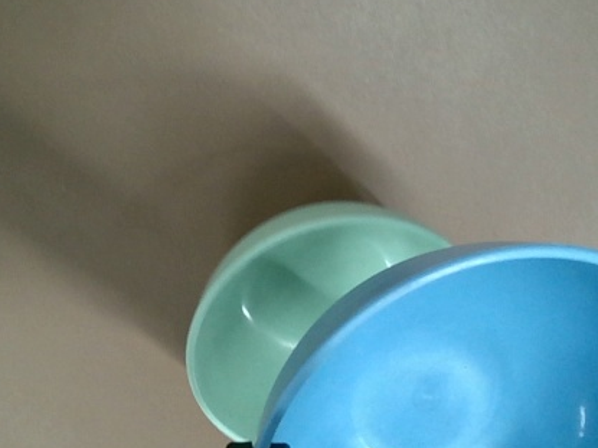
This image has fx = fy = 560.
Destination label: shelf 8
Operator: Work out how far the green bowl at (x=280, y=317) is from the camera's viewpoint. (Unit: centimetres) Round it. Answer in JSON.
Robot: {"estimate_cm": 28}
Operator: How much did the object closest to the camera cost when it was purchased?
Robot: The purchase price cannot be determined from the photo.
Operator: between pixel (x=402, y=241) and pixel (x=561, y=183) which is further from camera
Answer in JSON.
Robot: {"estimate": "pixel (x=561, y=183)"}
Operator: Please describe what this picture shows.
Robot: The picture shows a blue bowl in the foreground partly covering a pale green bowl on a plain brownish-beige surface.
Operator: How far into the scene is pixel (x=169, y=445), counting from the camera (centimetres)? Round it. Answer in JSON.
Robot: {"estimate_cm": 32}
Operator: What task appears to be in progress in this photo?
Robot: It appears that a blue bowl is being moved over or placed into a green bowl.
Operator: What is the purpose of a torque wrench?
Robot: A torque wrench is used to tighten a fastener to a specified torque.
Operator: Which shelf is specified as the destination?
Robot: Shelf 8
